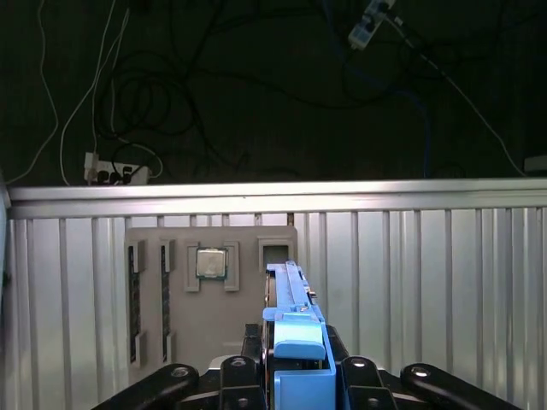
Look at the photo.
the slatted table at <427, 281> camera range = 16.7 in.
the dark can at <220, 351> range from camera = No dark can in view.
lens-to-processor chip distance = 15.6 in.
